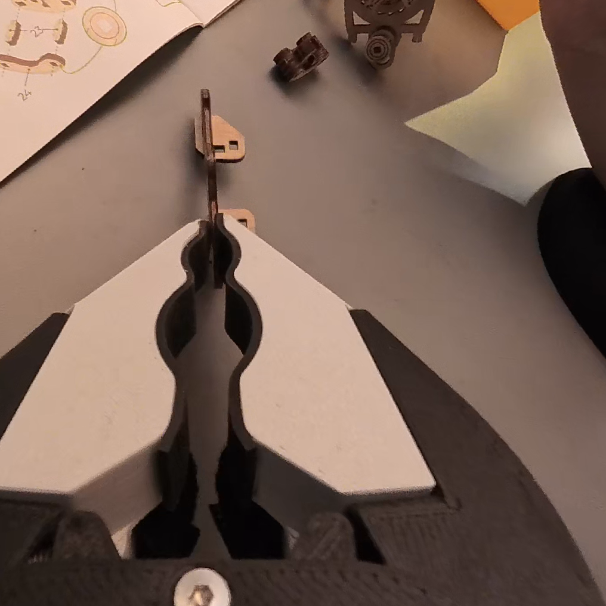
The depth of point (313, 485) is 2.7 in.
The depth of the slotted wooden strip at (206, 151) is 6.2 in.
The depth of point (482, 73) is 13.3 in.
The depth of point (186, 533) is 5.4 in.
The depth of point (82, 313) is 3.5 in.
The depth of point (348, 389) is 3.3 in.
